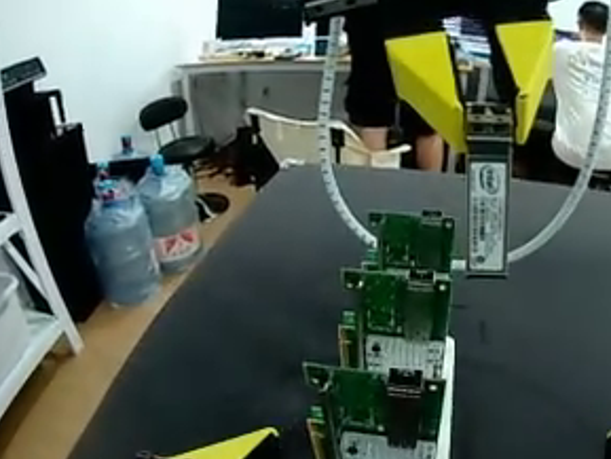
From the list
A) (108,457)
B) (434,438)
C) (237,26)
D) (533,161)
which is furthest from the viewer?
(237,26)

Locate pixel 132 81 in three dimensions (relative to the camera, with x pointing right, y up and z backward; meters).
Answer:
(-1.025, 0.824, -2.300)

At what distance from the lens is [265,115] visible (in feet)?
5.312

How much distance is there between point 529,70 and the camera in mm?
154

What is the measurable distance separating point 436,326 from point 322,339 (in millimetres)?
188

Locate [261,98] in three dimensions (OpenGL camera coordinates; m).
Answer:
(-0.369, 0.967, -3.237)

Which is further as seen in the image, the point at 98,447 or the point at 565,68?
the point at 565,68

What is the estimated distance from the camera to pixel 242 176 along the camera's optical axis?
9.290 ft

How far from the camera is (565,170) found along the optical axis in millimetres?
2036

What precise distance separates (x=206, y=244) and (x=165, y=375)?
1.803 metres

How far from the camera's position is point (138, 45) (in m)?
2.282

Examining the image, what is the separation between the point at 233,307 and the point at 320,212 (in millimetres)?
233

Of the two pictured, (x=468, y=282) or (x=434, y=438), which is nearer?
(x=434, y=438)

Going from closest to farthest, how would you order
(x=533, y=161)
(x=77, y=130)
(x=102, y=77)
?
(x=77, y=130) → (x=102, y=77) → (x=533, y=161)

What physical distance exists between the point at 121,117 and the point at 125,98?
10.8 cm

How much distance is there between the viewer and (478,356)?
1.236 feet

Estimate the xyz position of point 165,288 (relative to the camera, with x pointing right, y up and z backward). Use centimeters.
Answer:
(-61.2, -23.4, -184.9)

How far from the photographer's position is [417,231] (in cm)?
30.8

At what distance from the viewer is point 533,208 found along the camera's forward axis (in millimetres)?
624

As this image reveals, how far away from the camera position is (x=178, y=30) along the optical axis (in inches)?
102.02

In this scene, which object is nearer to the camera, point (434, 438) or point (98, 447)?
point (434, 438)

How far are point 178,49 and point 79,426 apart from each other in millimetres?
2225

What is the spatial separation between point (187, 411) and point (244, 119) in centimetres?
313.5
